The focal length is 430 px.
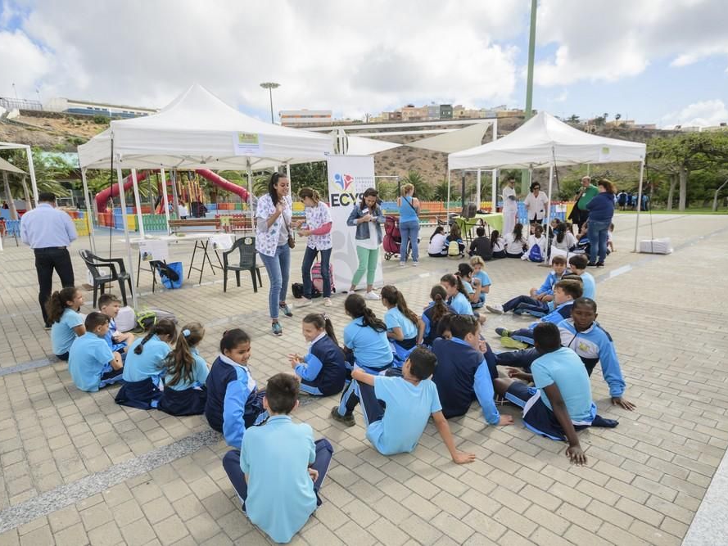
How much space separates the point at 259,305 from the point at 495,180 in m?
10.6

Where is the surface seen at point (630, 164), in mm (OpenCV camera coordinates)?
(29342, -12048, 49018)

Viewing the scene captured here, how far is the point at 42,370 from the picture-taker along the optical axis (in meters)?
4.56

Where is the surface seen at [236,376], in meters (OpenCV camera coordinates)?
(-0.88, 0.71, 2.92)

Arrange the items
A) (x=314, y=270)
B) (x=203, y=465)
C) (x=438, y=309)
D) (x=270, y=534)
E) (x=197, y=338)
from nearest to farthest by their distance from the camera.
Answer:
(x=270, y=534), (x=203, y=465), (x=197, y=338), (x=438, y=309), (x=314, y=270)

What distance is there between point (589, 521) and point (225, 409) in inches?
87.9

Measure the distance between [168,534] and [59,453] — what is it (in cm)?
138

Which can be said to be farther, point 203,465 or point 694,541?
point 203,465

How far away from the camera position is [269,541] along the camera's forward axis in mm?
2275

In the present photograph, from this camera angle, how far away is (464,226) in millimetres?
12428

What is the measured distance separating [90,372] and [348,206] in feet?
14.8

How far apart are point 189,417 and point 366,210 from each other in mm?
4309

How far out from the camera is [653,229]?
55.6ft

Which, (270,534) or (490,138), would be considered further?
(490,138)

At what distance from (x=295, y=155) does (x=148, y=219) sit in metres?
16.8

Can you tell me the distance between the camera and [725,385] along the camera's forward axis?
4009mm

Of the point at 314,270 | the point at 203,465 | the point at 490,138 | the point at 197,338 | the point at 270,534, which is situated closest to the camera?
the point at 270,534

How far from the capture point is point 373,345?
11.9ft

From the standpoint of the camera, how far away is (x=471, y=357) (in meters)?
3.21

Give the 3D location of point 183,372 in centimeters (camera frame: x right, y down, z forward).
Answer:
(-144, 80, 340)

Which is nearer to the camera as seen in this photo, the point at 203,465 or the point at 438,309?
the point at 203,465

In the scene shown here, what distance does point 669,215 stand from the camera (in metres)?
24.0

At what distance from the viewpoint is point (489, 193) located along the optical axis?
46658 millimetres
